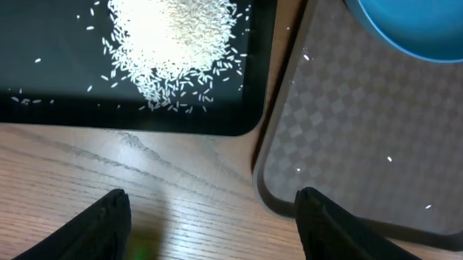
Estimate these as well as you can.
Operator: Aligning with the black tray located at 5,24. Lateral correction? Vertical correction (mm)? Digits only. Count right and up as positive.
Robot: (-173, 27)
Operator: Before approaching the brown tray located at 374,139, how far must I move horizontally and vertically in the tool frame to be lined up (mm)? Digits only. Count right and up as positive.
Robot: (174, -93)
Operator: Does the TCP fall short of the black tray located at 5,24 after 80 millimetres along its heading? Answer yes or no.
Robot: Yes.
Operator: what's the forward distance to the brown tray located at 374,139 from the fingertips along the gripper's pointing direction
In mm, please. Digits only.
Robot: 181
